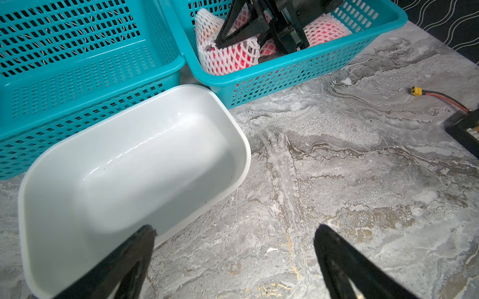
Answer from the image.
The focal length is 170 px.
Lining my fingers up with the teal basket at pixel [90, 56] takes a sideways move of 30.2 centimeters left.
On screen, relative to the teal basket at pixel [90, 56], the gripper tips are lower.
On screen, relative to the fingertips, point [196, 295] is lower.
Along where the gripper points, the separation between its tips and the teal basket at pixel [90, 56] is 32.3 centimeters.
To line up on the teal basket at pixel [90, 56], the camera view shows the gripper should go up.
